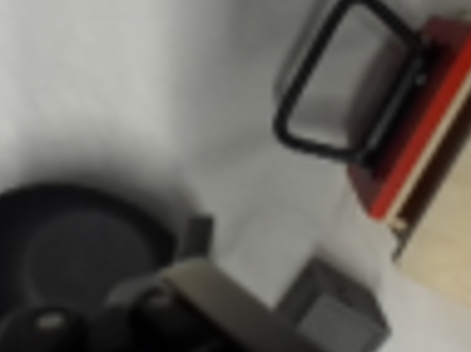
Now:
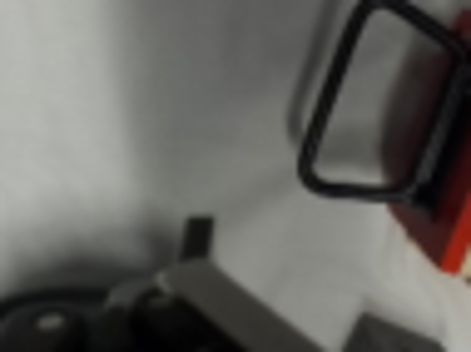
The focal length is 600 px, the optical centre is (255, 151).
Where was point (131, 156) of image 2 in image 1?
[142, 93]
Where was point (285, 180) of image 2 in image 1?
[263, 134]
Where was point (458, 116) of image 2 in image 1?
[406, 99]
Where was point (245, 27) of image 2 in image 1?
[251, 2]
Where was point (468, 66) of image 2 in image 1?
[420, 61]
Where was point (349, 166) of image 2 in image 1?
[318, 129]
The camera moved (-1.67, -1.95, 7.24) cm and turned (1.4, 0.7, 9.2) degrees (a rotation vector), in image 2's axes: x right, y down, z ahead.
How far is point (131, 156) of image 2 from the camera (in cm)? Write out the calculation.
Same point in image 1: (142, 93)
Lens distortion: small
Without the rotation = (142, 93) rotated by (-1.4, -0.7, -9.2) degrees = (128, 127)
Parallax in y = 127 - 156 = -29 px
Pixels from centre = 127 - 151 = -24 px
Depth = (focal length * move down - pixels from centre * move ahead) / parallax = (600 * (-1.95) - (-24) * 7.24) / (-29) = (-1170 - (-173.76)) / (-29) = -996.24 / (-29) = 34.4 cm
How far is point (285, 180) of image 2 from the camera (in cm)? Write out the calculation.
Same point in image 1: (263, 134)
Lens distortion: small
Without the rotation = (263, 134) rotated by (-1.4, -0.7, -9.2) degrees = (254, 148)
Parallax in y = 148 - 180 = -32 px
Pixels from centre = 148 - 151 = -3 px
Depth = (focal length * move down - pixels from centre * move ahead) / parallax = (600 * (-1.95) - (-3) * 7.24) / (-32) = (-1170 - (-21.72)) / (-32) = -1148.28 / (-32) = 35.9 cm
